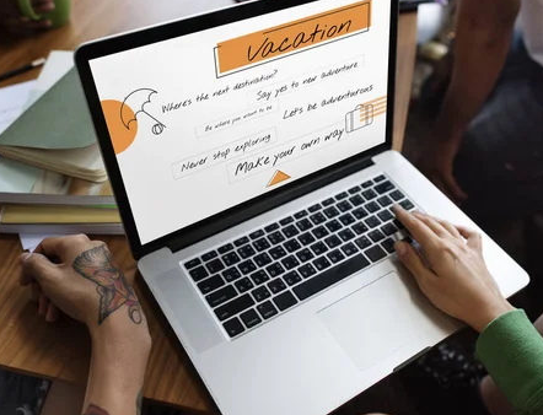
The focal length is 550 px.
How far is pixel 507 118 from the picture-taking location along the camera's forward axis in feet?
4.22

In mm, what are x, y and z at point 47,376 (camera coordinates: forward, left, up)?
(593, 238, -179)

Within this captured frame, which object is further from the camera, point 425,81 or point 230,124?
point 425,81

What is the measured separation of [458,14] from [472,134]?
0.34m

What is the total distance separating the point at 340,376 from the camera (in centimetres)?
60

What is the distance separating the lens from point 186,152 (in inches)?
25.6

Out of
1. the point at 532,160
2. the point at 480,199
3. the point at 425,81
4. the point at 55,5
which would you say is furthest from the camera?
the point at 425,81

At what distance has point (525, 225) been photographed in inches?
61.8

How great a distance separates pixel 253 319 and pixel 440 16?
160 centimetres

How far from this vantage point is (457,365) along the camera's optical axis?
1.18 meters

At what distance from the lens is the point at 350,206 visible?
0.76m

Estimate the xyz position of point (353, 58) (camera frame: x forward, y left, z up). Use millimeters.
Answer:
(714, -106, 194)

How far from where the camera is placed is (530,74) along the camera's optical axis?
1.26m

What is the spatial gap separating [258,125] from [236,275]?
0.61 feet

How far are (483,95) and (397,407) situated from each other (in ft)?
2.25

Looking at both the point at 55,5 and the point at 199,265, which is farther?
the point at 55,5

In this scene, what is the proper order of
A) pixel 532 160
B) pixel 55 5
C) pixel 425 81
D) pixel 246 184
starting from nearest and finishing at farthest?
pixel 246 184 < pixel 55 5 < pixel 532 160 < pixel 425 81

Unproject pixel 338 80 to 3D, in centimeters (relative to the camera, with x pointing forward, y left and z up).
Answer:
(72, -9, 17)

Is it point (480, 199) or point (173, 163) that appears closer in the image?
point (173, 163)

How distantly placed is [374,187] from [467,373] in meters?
0.58

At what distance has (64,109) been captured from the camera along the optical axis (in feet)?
2.49

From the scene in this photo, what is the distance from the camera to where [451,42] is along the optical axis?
1846mm

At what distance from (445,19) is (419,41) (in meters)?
0.14
